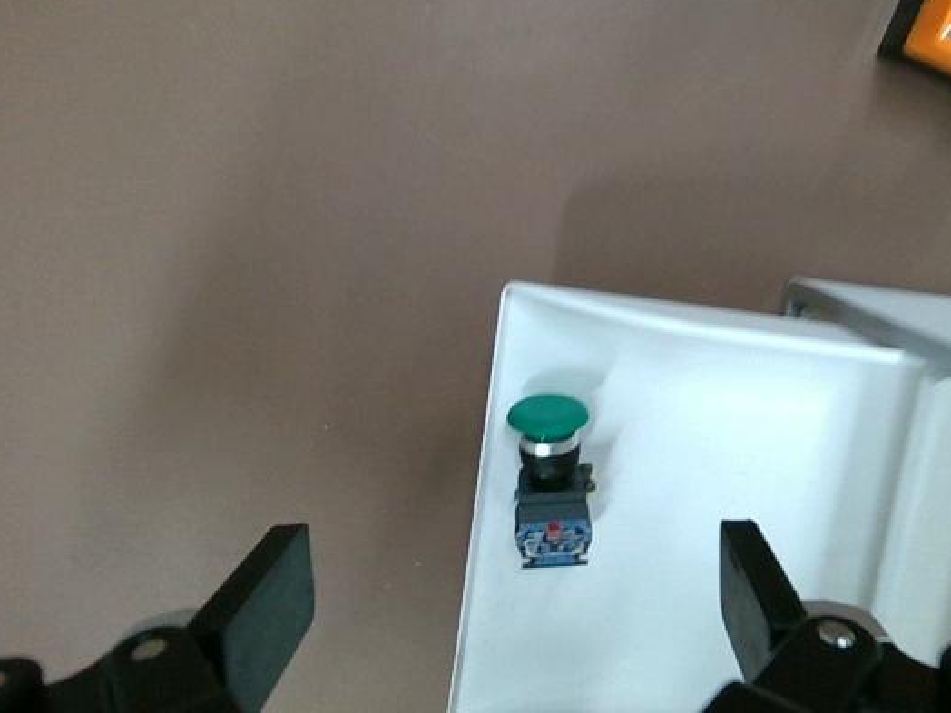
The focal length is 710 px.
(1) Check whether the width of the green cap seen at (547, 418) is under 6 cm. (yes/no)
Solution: Yes.
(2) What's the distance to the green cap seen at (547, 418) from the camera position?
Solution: Measured from the camera, the green cap seen at (547, 418) is 32.3 cm away.
